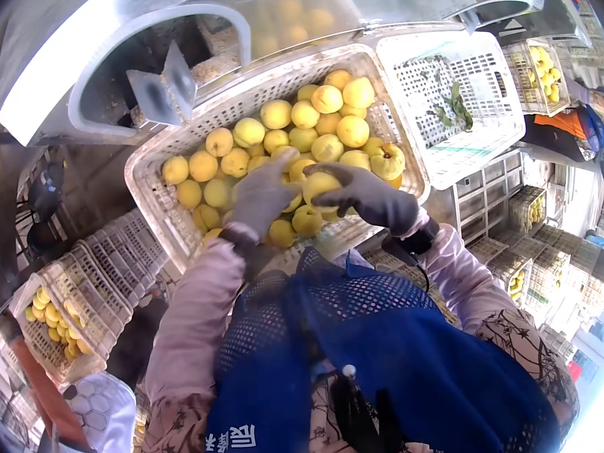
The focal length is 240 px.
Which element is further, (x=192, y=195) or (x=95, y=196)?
(x=95, y=196)

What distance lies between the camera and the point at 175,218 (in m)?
0.47

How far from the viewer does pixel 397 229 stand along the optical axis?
34.4 centimetres

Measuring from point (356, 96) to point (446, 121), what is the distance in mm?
508

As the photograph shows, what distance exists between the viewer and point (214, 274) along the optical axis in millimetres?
313

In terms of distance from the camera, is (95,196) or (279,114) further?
(95,196)

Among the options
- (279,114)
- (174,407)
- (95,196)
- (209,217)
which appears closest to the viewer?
(174,407)

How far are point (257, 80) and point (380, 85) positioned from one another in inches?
9.61

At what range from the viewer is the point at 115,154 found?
1.12 metres

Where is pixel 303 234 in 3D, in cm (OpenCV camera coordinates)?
(0.4, 1.9, 54.0)

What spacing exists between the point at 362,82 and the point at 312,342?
0.47 m

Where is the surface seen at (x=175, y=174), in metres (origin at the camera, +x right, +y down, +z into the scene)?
(-0.289, -0.119, 0.488)

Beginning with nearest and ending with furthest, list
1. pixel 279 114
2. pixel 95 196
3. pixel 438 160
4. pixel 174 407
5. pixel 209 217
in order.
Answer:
pixel 174 407 < pixel 279 114 < pixel 209 217 < pixel 438 160 < pixel 95 196

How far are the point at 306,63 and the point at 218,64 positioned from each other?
16.6cm

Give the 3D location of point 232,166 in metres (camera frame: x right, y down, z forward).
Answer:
(-0.162, -0.139, 0.535)

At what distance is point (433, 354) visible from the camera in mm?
161

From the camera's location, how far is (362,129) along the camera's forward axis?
1.538 feet

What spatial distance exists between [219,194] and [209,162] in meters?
0.08

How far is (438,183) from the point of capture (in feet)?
1.53

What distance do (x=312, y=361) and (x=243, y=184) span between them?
305 millimetres

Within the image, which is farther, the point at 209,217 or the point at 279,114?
the point at 209,217

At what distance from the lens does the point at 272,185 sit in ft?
1.32

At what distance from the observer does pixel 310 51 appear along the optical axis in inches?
13.92
